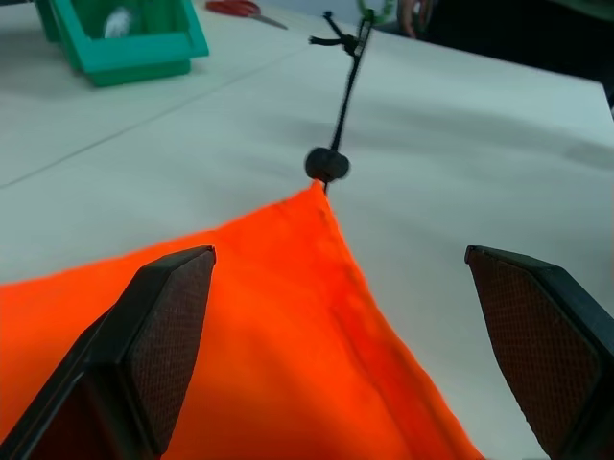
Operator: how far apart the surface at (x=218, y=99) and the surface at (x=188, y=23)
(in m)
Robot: 0.086 m.
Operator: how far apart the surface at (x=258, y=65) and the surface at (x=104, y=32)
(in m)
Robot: 0.161 m.
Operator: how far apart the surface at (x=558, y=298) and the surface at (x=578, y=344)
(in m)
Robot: 0.009 m.
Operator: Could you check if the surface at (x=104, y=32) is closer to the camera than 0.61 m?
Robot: Yep.
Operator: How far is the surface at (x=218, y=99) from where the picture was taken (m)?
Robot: 0.359 m.
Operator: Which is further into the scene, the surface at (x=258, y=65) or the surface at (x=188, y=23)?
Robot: The surface at (x=258, y=65).
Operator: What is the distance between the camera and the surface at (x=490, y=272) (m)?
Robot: 0.091 m.
